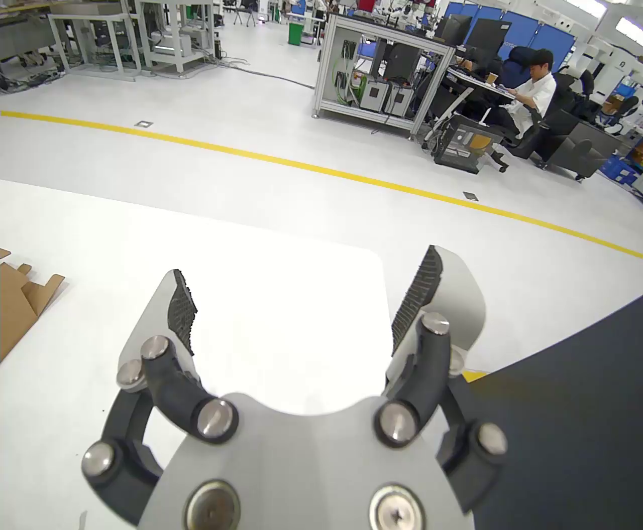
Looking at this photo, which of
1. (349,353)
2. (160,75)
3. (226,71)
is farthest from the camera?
(226,71)

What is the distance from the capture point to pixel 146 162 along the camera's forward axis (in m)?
1.626

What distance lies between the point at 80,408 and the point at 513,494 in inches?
33.94

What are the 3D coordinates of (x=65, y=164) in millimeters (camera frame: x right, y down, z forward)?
(-1621, -616, 1509)

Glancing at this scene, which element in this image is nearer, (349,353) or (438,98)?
(349,353)

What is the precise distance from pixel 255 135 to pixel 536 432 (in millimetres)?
2412

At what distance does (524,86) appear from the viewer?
2.169 m

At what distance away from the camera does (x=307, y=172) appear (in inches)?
71.88

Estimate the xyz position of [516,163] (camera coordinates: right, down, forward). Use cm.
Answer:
(254.0, -115.3, 278.4)

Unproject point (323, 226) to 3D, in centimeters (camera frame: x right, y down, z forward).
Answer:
(7.3, -18.5, 146.3)

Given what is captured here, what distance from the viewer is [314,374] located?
29.5 centimetres

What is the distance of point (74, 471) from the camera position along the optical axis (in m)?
0.202

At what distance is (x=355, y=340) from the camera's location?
0.331 meters

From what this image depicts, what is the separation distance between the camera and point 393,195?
1.798 metres

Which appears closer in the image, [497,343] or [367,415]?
[367,415]

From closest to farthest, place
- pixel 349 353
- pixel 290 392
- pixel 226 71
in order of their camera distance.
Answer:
pixel 290 392
pixel 349 353
pixel 226 71

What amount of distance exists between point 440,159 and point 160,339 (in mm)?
2744

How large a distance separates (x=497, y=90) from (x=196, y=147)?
8.597 ft

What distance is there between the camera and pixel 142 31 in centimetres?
256.8

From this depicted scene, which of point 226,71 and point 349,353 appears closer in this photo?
point 349,353

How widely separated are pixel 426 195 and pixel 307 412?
198.0 cm

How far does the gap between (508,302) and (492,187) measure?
4.667 feet

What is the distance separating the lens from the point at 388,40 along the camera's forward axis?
244.5cm
